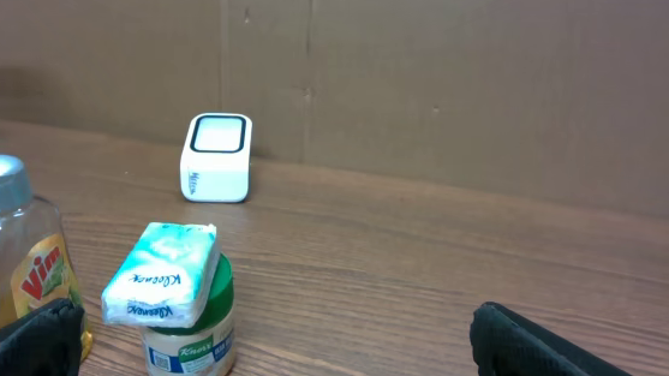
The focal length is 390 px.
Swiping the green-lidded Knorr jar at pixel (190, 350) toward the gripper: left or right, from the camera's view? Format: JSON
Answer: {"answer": "right"}
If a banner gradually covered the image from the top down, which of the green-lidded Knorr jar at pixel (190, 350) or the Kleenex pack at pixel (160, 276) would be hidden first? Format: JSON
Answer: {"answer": "the Kleenex pack"}
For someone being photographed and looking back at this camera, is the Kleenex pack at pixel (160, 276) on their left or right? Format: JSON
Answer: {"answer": "right"}
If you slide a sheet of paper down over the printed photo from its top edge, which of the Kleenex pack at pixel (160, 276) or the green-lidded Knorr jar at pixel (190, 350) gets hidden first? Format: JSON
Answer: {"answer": "the Kleenex pack"}
